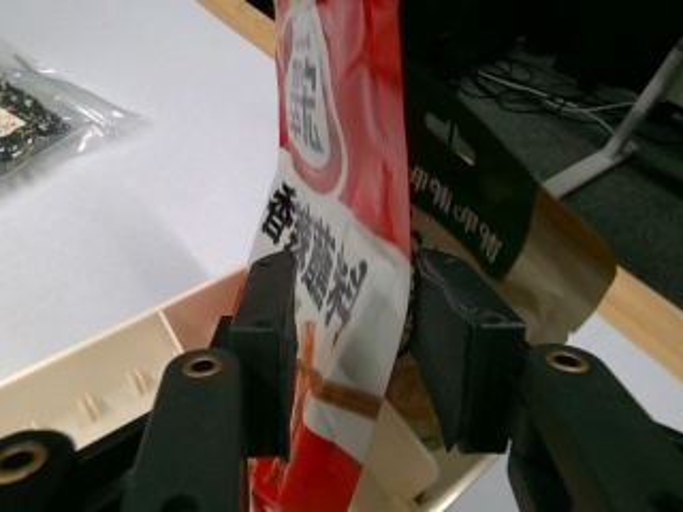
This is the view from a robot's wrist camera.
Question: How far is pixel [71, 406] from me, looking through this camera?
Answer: About 0.216 m.

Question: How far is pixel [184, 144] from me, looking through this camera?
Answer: About 0.378 m.

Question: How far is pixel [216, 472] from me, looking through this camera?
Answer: About 0.049 m.

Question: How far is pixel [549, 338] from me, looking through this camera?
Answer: About 0.144 m.

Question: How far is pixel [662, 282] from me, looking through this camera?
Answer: About 1.315 m.

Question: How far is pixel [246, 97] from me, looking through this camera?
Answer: About 0.431 m.

